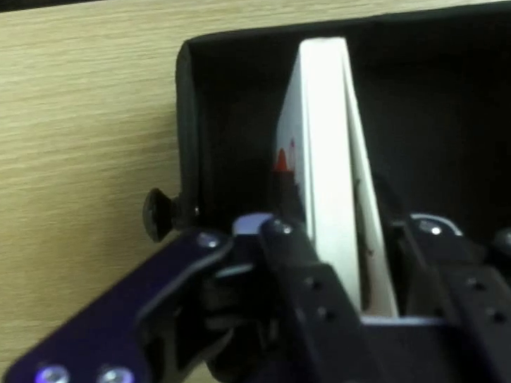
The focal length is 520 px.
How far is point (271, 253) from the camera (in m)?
0.12
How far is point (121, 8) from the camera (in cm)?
28.5
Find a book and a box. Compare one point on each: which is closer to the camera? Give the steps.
Book: pixel (318, 151), depth: about 15.4 cm
Box: pixel (497, 153), depth: about 25.8 cm
Compare the depths: 15.4 < 25.8
Closer to the camera: book
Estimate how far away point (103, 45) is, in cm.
28.2
